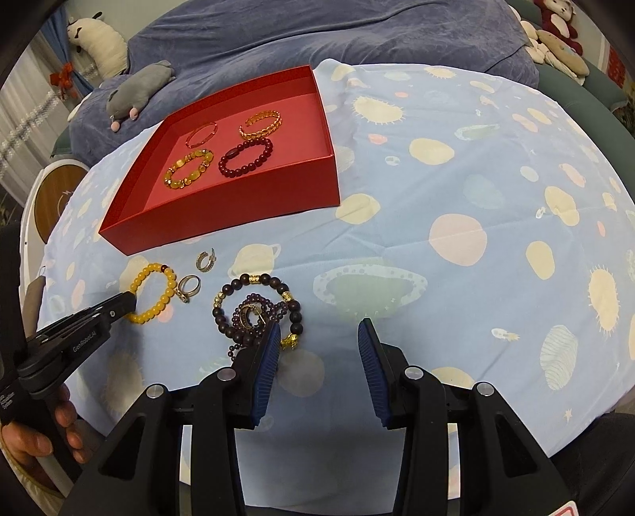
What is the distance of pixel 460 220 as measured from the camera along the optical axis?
0.16 m

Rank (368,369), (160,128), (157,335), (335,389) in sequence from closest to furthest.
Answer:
(368,369) → (335,389) → (157,335) → (160,128)

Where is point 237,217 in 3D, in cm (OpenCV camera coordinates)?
(-6.5, -4.0, 18.8)

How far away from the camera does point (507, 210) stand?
16.0 centimetres

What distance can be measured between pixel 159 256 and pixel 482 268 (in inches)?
10.89

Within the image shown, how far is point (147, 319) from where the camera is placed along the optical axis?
174 millimetres

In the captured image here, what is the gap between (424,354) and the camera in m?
0.13

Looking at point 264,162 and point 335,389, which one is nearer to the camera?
point 335,389

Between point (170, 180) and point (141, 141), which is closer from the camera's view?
point (170, 180)

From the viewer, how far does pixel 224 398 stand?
0.218 ft

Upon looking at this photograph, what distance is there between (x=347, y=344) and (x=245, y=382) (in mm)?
78

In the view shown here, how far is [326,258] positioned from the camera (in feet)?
0.56

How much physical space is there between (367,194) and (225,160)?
168mm

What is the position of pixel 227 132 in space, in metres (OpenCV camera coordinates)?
(-0.126, -0.185, 0.285)

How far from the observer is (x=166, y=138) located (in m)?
0.29

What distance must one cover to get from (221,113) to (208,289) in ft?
0.95

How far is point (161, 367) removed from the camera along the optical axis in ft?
0.50

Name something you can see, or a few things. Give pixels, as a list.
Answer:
- dark bead bracelet (258,310)
